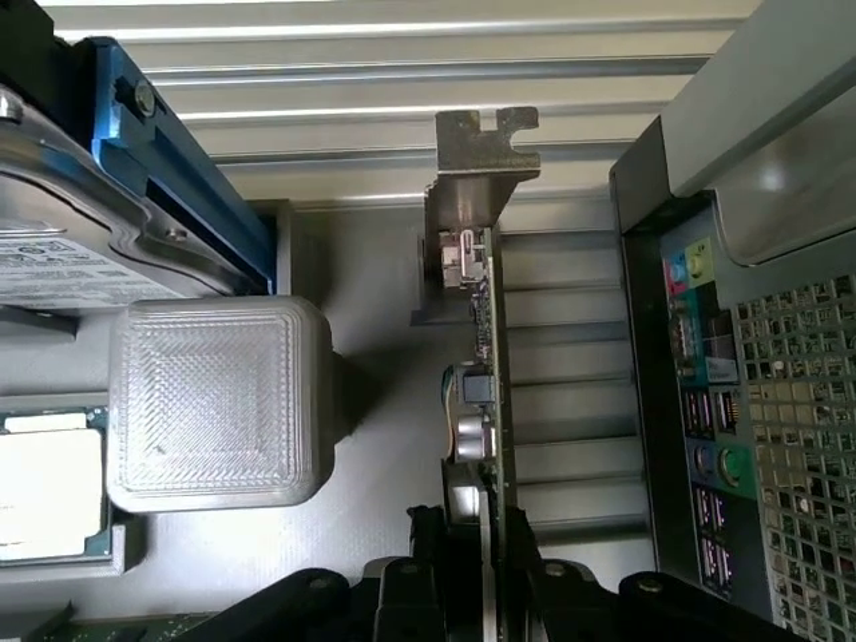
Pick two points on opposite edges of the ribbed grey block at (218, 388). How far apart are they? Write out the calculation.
Physical span ~ 2.8 cm
Opposite edges: (215, 299), (223, 508)
Span in pixels = sqrt((223 - 215)**2 + (508 - 299)**2) = 209 px
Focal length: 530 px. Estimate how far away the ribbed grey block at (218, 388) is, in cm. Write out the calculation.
Depth = focal length * physical span / span in pixels = 530 * 2.8 / 209 = 7.1 cm
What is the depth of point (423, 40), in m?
0.236
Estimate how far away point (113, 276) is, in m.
0.143
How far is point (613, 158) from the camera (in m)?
0.230
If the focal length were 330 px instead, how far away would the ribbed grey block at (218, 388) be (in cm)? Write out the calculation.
Depth = focal length * physical span / span in pixels = 330 * 2.8 / 209 = 4.4 cm
